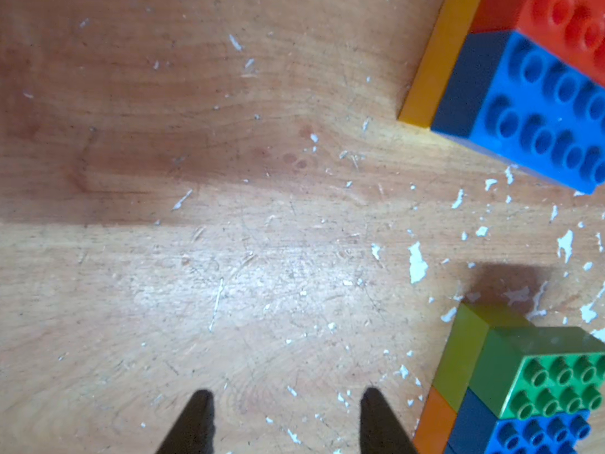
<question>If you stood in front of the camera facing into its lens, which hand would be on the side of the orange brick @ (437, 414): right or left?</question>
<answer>Left</answer>
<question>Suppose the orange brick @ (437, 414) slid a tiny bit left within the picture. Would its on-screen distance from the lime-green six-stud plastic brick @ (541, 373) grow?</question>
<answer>Yes</answer>
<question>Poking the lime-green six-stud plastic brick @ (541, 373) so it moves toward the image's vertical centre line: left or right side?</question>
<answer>Right</answer>
